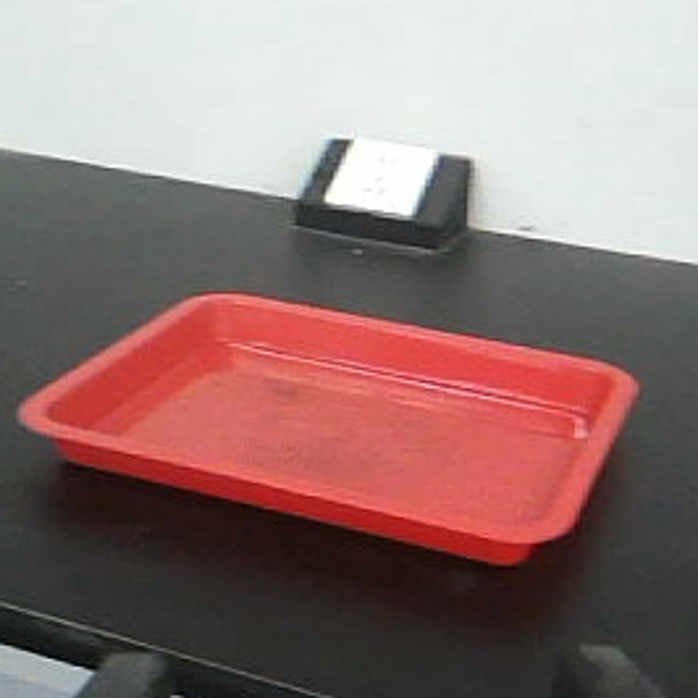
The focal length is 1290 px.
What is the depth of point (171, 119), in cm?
134.5
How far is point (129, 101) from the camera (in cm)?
135.5
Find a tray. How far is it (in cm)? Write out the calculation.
Position in the image: (339, 421)
Opposite edges: (75, 369), (600, 474)
Apparent size = sqrt((600 - 75)**2 + (474 - 369)**2) = 535 px
True size ~ 33.3 cm
Distance = focal length * true size / apparent size = 1290 * 33.3 / 535 = 80.3 cm
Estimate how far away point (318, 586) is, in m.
0.670
